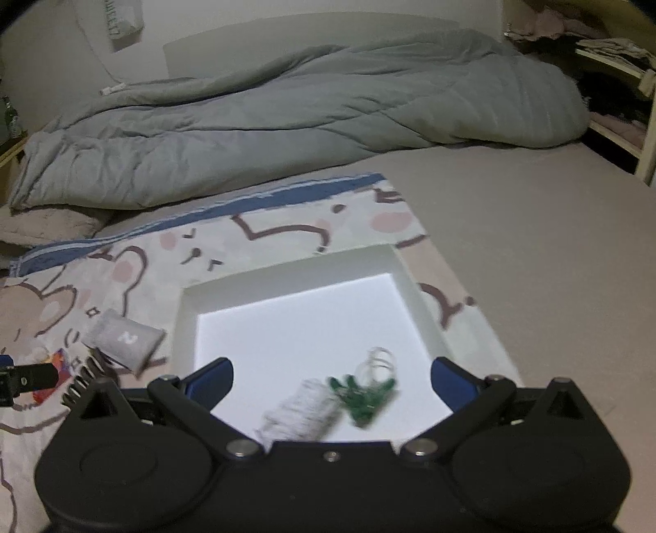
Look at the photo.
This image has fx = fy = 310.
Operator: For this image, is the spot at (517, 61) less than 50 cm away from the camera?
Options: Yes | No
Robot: No
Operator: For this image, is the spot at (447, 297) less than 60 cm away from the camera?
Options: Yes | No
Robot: Yes
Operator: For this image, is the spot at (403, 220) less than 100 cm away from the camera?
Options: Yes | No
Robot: Yes
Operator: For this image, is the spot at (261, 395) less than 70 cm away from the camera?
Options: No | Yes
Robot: Yes
